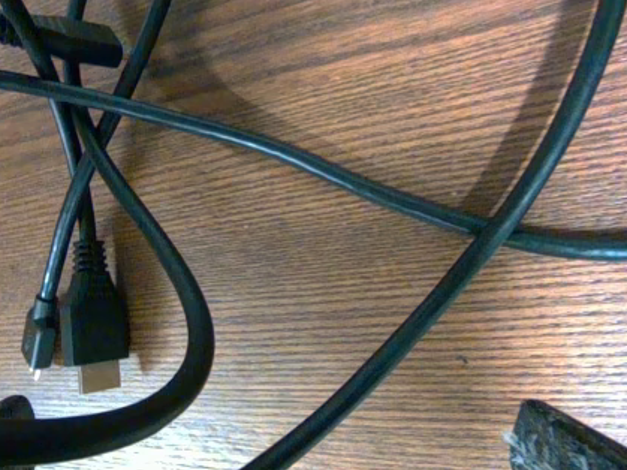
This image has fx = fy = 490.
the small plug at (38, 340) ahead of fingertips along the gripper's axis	0.076 metres
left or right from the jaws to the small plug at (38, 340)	left
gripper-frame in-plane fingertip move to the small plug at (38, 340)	0.088 metres left and 0.031 metres down
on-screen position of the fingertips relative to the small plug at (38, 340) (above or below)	below
